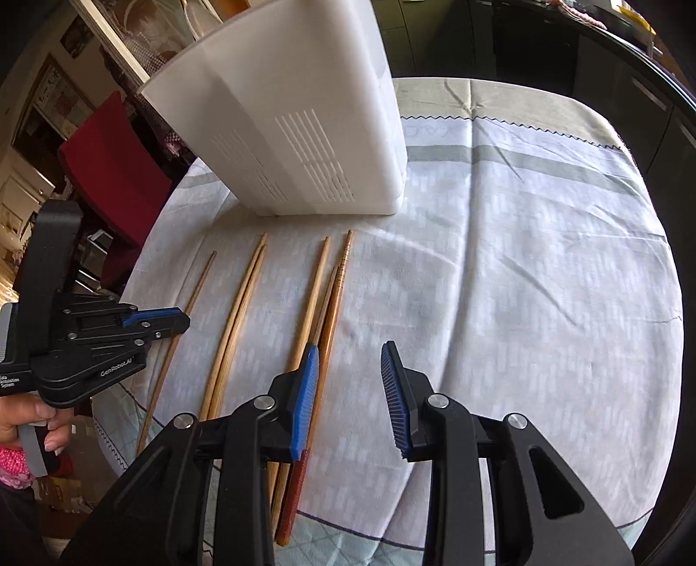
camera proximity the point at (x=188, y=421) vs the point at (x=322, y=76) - The point at (x=188, y=421)
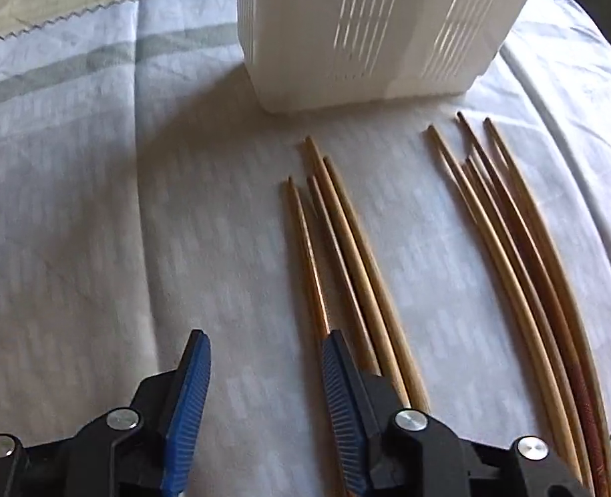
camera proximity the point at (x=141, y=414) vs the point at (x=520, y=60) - The point at (x=141, y=414)
